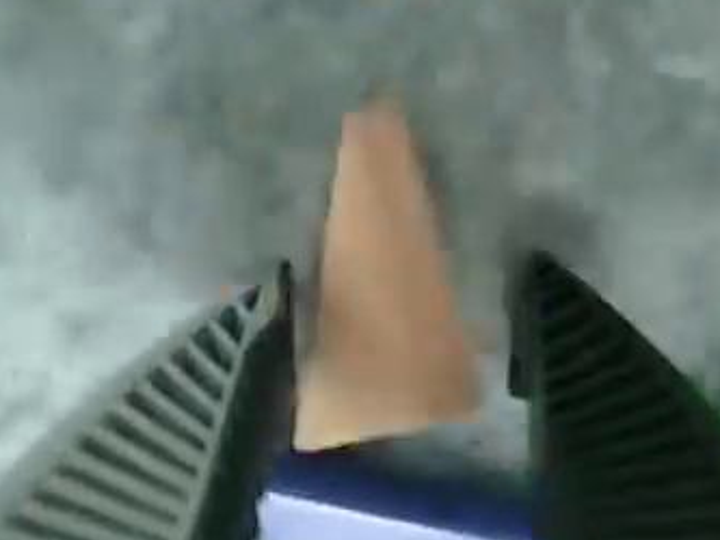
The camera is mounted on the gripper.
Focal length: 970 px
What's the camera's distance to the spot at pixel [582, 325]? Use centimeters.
Around 11.1 cm.
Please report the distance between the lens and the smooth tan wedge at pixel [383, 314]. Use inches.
The depth is 4.6 in.
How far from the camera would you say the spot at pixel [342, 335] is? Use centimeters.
Around 12.0 cm.
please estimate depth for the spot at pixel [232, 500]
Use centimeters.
I'd estimate 9.8 cm.
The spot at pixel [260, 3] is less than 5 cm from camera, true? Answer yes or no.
no
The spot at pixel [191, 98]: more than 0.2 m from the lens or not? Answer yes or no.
no
